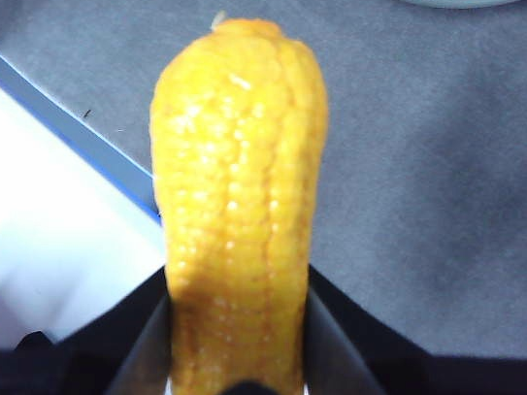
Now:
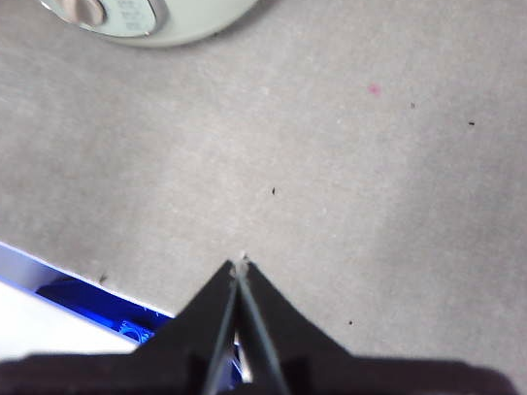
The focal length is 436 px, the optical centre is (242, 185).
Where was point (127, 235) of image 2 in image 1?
[333, 238]
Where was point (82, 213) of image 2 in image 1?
hidden
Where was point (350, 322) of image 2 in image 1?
out of view
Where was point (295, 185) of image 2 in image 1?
out of view
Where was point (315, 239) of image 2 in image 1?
out of view
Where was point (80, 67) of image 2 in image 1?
[315, 14]
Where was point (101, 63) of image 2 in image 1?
[343, 13]
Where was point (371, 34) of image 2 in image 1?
out of view
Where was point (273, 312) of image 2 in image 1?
on the gripper
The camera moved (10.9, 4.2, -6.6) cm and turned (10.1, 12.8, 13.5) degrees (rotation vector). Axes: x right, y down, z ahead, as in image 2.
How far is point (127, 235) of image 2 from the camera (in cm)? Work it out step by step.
Match in image 1: (333, 238)
Lens distortion: small
With the camera's turn undone = (333, 238) rotated by (-10.1, -12.8, -13.5) degrees = (255, 304)
Disparity in x = 255 - 127 = 128 px
Pixels from centre = 255 - 242 = 13 px
Depth = (focal length · move right - pixels from centre · move ahead) / disparity = (436 · 10.9 - 13 · (-6.6)) / 128 = (4752.4 - (-85.8)) / 128 = 4838.2 / 128 = 37.8 cm
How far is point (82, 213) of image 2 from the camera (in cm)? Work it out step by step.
Match in image 1: hidden, so can't triangulate
Depth by eye ≈ 38.5 cm
